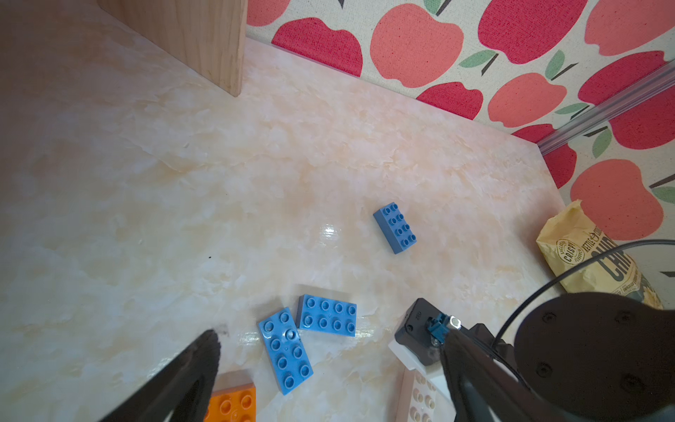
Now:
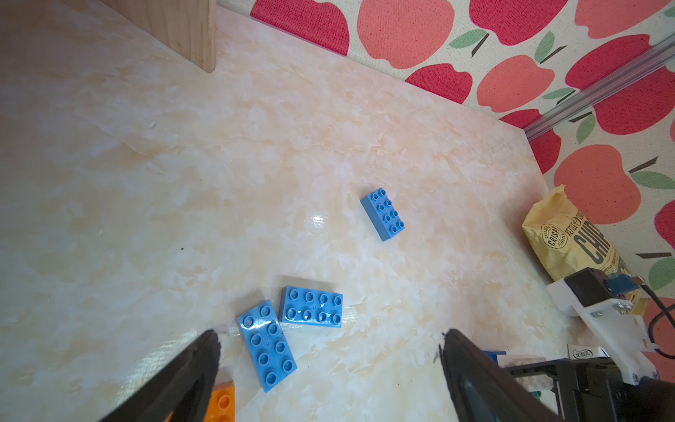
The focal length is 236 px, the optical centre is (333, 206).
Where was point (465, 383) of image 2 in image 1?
on the gripper
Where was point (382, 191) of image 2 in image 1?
[394, 205]
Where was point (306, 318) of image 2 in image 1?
[322, 325]
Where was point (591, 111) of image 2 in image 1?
[606, 125]
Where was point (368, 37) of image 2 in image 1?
[380, 59]
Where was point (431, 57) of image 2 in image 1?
[441, 76]
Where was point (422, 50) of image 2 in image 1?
[432, 70]
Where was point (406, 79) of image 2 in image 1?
[417, 97]
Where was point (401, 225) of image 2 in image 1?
[413, 238]
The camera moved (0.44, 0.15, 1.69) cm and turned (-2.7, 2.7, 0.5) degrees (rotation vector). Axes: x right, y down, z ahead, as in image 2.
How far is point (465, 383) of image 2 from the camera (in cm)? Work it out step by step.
Match in image 1: it moves with the camera, so can't triangulate
Depth ≈ 8.2 cm
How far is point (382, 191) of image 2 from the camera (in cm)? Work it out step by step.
Match in image 1: (394, 205)
Lens distortion: small
Without the rotation = (394, 205) rotated by (2.7, -2.7, -0.5) degrees = (382, 193)
Disparity in y = 193 - 191 = 2 px, too small to triangulate
Depth ≈ 33.6 cm
